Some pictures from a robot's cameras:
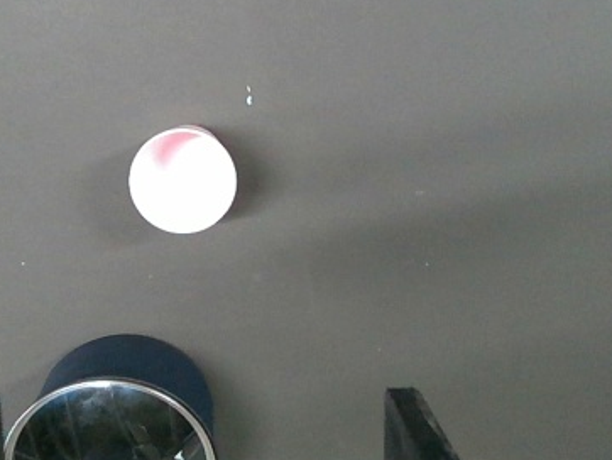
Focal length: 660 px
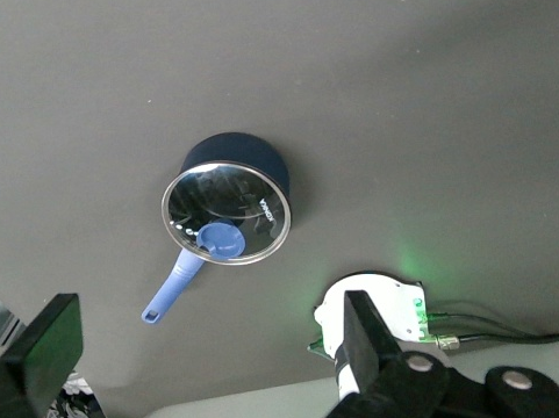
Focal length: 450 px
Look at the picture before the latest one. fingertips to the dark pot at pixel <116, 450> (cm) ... left by 8.5, down by 17.4, forward by 32.9
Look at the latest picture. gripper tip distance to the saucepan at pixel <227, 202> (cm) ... 41.0
